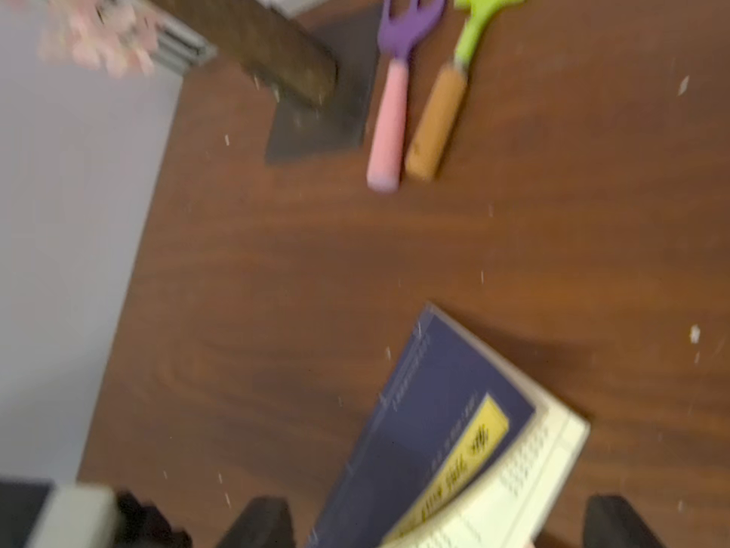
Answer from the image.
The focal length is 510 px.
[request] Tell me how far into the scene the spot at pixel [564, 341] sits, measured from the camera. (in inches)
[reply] I'd say 11.5 in.
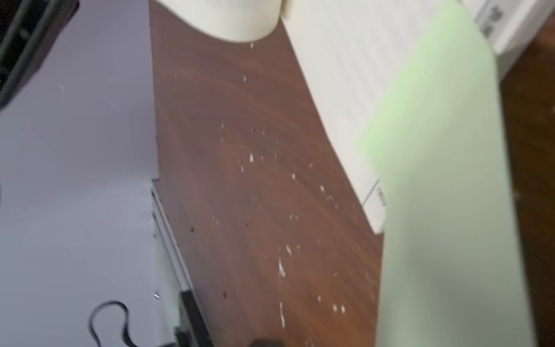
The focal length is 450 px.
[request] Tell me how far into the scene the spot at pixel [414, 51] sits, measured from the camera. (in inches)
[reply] I'd say 3.8 in.
